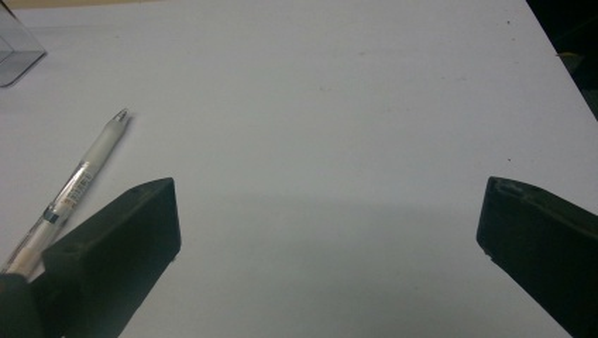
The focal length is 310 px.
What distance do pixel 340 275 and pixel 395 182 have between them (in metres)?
0.06

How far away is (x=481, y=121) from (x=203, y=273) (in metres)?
0.18

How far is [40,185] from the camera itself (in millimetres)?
206

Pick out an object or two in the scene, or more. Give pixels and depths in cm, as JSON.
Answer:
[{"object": "organizer", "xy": [16, 54], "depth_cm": 30.8}, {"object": "pen", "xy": [78, 180], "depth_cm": 19.0}]

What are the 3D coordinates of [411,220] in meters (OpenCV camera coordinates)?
(0.058, 0.027, 0.157)

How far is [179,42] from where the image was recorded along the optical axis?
29.3 cm

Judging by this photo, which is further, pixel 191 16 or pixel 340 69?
pixel 191 16

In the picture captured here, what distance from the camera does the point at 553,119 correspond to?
184 mm

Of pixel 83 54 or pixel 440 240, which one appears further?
pixel 83 54

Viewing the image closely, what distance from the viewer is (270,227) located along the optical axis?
16.5cm

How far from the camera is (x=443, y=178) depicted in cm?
16.9

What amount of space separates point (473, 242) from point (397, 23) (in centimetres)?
20.1

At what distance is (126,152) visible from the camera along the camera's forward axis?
213 millimetres

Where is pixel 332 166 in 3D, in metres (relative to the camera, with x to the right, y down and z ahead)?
(0.020, -0.001, 0.183)

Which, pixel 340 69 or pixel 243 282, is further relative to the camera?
pixel 340 69

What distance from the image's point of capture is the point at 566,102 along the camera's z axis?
0.19m

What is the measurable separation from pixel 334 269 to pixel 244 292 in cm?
4.5

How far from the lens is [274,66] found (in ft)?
0.82
